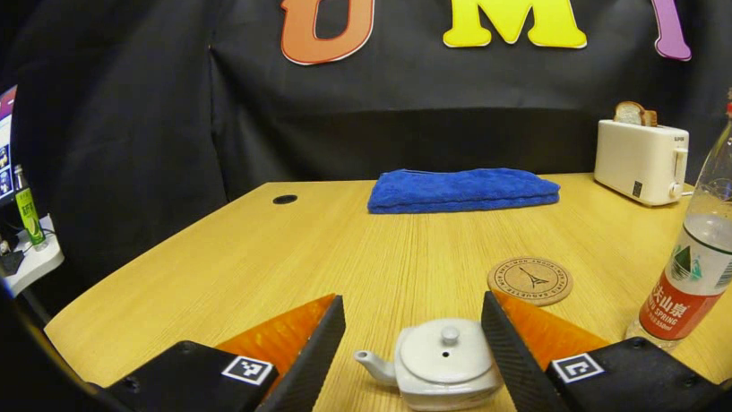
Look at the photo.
Given 9.1 inches, is the teapot at column 440, row 367 nearer the camera than that?
Answer:
yep
Given 30 inches, is the counter at column 383, row 258 nearer the camera than that?
Answer:
yep
Given 8 inches, is point column 481, row 234 nearer the camera than that?
Answer:
nope
Given 52 inches, is point column 481, row 145 nearer the camera than that?
Answer:
yep
Given 3 inches, is point column 402, row 364 nearer the camera than that?
Answer:
nope
